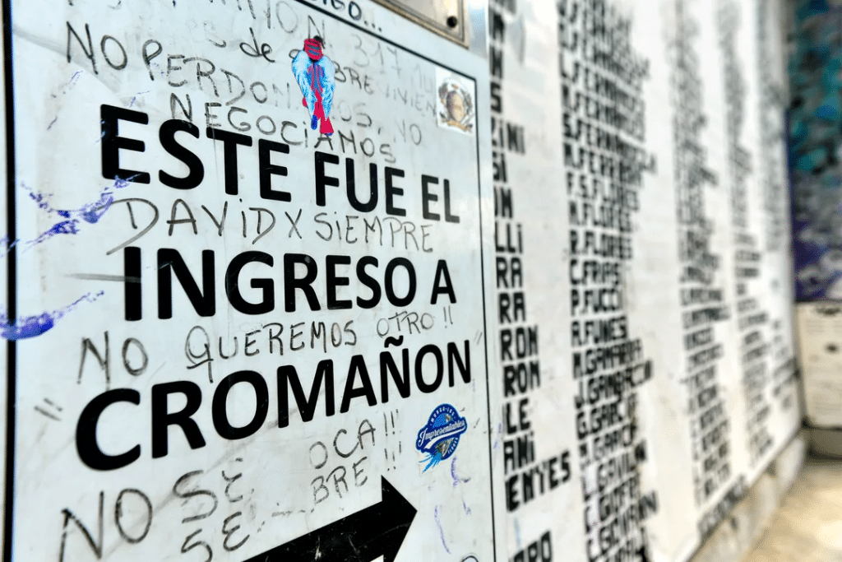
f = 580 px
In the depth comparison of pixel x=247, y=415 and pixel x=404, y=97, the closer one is pixel x=247, y=415.
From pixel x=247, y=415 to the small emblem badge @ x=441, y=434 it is 20.9 centimetres.
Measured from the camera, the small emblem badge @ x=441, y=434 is 57.6 centimetres away.
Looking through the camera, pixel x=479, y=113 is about 65.7 centimetres away.
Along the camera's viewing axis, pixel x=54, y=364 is 36.5 centimetres out.
